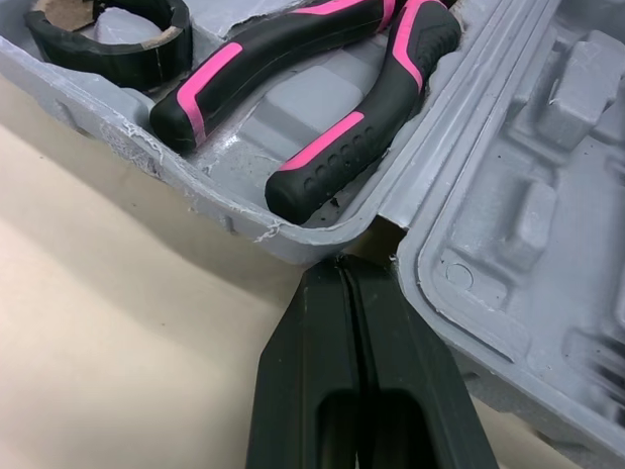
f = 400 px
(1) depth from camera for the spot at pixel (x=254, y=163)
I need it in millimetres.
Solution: 110
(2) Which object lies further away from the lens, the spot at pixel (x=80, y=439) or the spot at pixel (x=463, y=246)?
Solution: spot at pixel (x=463, y=246)
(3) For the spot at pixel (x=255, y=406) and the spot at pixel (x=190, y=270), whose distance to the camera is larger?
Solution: spot at pixel (x=190, y=270)
